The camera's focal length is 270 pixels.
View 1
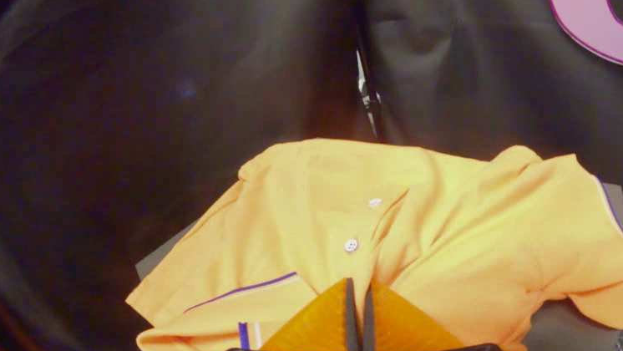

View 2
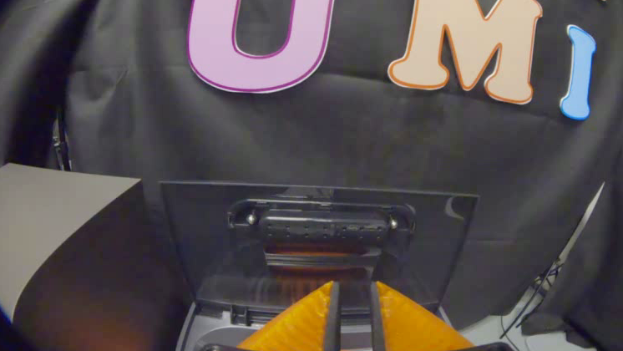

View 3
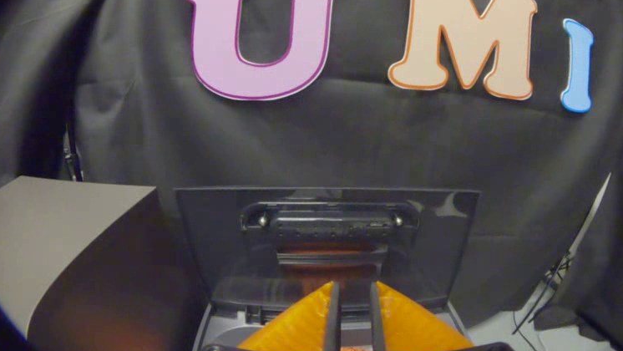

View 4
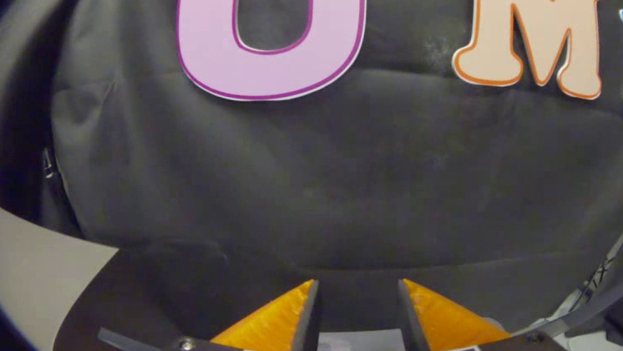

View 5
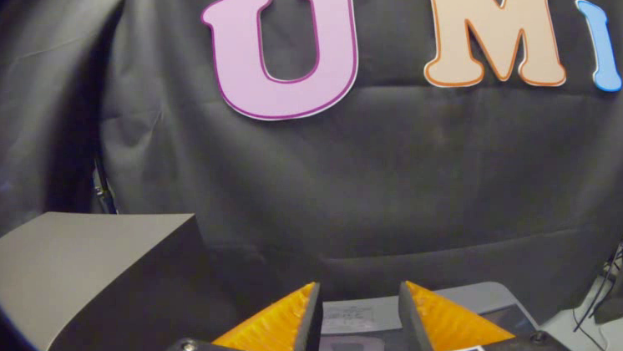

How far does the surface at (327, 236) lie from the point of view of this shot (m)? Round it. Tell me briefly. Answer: Approximately 0.49 meters.
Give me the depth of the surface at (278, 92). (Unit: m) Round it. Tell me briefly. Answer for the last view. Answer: 0.44 meters from the camera.
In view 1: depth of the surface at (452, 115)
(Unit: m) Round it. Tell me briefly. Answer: About 0.47 meters from the camera.
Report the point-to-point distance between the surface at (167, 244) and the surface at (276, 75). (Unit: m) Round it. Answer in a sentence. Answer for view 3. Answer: I'd say 0.35 meters.
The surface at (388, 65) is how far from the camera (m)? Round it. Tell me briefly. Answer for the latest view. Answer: About 0.42 meters.
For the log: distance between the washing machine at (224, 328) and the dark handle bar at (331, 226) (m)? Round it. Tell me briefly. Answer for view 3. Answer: Around 0.25 meters, point to point.
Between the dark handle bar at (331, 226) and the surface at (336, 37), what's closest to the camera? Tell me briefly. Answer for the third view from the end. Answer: Going with the dark handle bar at (331, 226).
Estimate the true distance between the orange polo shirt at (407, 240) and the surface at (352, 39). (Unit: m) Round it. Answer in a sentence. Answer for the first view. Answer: That's roughly 0.43 meters.
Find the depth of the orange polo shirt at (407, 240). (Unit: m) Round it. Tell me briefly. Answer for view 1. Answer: Around 0.14 meters.
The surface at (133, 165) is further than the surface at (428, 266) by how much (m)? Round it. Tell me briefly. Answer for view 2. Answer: Estimated 0.22 meters.
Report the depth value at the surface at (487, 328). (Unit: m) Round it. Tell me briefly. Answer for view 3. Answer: Somewhere near 0.99 meters.
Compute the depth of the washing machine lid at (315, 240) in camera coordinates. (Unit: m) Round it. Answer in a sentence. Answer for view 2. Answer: Its depth is about 0.27 meters.
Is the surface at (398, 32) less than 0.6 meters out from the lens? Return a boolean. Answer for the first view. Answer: True
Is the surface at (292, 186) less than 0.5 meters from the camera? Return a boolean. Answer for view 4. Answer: True
